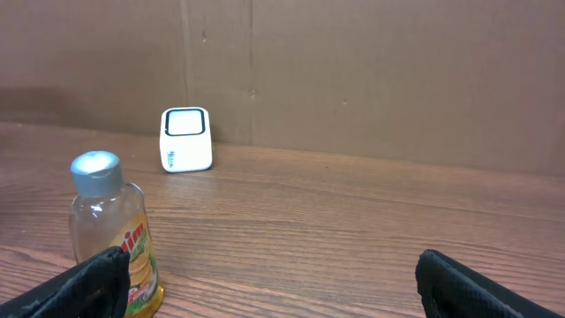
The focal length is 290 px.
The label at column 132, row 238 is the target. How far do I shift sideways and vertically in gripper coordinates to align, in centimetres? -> left 11.9 cm and down 8.4 cm
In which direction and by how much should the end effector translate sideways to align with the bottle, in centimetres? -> left 13.0 cm
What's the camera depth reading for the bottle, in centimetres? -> 21.5 cm
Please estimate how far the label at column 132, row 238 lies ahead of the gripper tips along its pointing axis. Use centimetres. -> 10.9 cm
